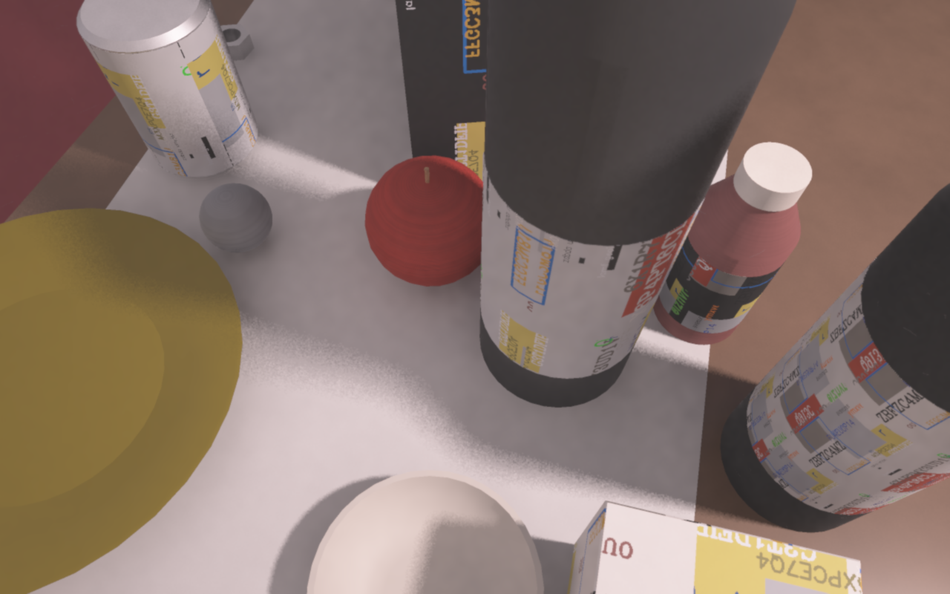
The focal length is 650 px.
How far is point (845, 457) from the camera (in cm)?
25.7
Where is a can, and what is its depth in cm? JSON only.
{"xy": [173, 80], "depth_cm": 37.9}
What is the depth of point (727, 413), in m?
0.36
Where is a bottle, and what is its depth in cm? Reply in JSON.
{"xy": [735, 245], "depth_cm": 31.1}
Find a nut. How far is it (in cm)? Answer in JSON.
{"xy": [237, 41], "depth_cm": 50.4}
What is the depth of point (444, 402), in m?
0.37
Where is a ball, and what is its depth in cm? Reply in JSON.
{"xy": [235, 217], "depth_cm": 38.6}
